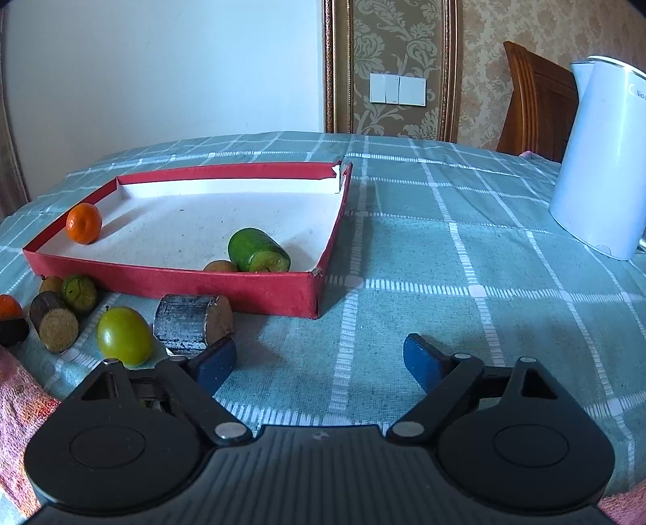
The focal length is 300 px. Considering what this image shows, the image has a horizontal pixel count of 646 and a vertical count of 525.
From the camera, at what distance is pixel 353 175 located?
1.250 ft

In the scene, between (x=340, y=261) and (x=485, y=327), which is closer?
(x=485, y=327)

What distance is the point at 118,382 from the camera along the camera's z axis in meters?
0.066

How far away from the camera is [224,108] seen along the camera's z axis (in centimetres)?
79.6

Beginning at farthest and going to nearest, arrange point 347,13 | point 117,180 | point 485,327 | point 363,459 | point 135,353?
point 347,13
point 117,180
point 485,327
point 135,353
point 363,459

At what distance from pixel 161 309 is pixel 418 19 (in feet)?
3.118

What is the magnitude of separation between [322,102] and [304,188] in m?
0.578

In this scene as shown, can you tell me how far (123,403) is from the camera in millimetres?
54

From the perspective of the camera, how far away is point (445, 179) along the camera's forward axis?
379 mm

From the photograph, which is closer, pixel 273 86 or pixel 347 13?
pixel 347 13

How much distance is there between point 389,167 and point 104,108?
0.952 meters

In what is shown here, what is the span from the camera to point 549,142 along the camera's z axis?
774 millimetres

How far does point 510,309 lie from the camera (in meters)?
0.180

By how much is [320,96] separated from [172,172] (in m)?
0.604

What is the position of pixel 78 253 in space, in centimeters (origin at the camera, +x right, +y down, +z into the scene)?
(-25.7, -1.7, 24.6)

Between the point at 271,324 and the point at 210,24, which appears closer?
the point at 271,324

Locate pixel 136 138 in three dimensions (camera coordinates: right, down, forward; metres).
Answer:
(-0.605, -0.432, 0.796)

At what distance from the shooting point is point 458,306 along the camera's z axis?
186mm

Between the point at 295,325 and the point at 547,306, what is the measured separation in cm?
18.6

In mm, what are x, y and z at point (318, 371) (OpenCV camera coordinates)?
(-1, 53, 151)

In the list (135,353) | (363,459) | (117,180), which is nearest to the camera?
(363,459)

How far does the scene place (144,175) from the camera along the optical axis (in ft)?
1.114

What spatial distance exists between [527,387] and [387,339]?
0.098 m
